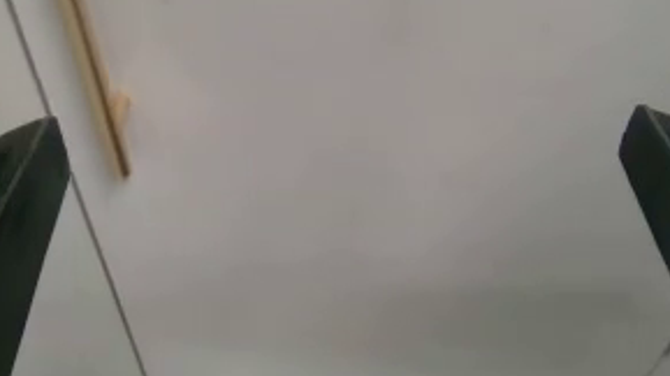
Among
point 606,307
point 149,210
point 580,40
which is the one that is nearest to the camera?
point 580,40

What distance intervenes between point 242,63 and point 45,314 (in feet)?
0.951

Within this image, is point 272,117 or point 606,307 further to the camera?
point 606,307

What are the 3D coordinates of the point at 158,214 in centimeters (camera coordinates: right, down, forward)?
(-10.5, 1.6, 43.7)

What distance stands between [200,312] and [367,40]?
0.272m

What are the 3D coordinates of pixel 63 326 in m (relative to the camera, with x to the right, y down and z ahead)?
(-0.201, 0.102, 0.541)

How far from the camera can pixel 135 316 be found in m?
0.535

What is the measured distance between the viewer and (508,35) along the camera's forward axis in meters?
0.337

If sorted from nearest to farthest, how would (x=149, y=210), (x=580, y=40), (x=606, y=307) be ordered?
(x=580, y=40), (x=149, y=210), (x=606, y=307)

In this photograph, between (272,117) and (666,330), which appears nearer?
(272,117)

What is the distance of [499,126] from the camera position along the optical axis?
38.4cm

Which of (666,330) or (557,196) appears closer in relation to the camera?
(557,196)

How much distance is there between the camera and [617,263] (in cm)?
49.3

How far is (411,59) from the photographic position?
34.6 cm

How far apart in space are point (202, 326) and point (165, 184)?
0.168 m

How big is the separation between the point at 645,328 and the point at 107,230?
0.391m

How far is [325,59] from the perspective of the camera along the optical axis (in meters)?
0.344

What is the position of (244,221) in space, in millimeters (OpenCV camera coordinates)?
(-55, 20, 444)

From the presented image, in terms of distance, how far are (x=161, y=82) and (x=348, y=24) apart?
9.5cm

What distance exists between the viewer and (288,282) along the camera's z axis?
0.499m

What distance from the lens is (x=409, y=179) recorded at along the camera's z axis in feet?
1.371

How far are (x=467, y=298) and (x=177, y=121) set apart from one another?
251 millimetres

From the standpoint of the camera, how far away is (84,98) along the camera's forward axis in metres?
0.358
